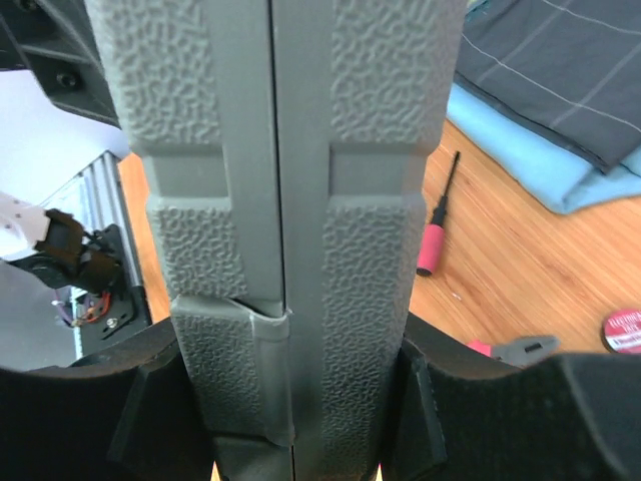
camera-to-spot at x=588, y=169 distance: 37cm
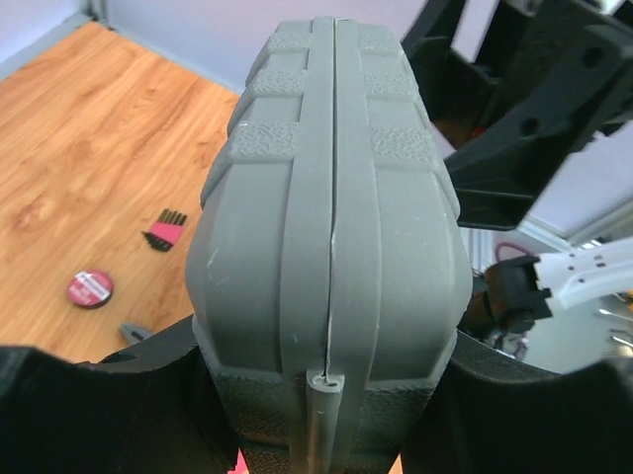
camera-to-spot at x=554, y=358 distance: 63cm
